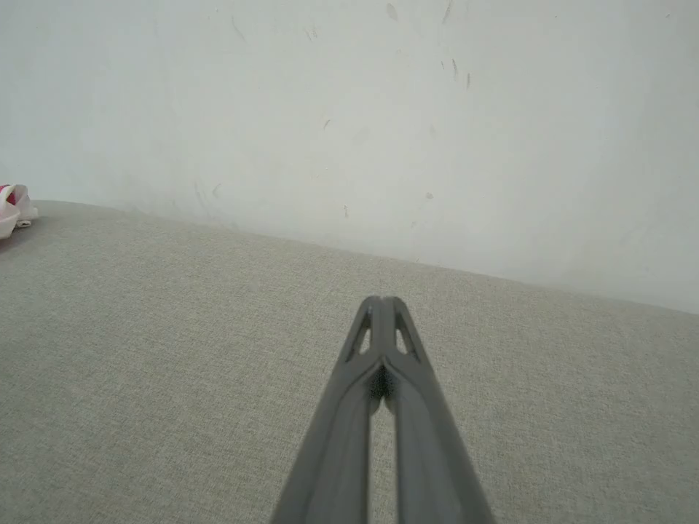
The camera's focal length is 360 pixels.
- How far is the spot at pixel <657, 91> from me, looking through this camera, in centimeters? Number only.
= 35.0
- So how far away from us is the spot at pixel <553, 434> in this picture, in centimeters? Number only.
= 23.5
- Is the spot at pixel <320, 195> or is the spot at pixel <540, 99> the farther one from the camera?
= spot at pixel <320, 195>
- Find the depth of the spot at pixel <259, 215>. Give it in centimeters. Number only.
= 62.2
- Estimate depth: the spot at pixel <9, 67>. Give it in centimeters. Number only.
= 61.4
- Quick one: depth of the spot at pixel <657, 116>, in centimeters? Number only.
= 36.2
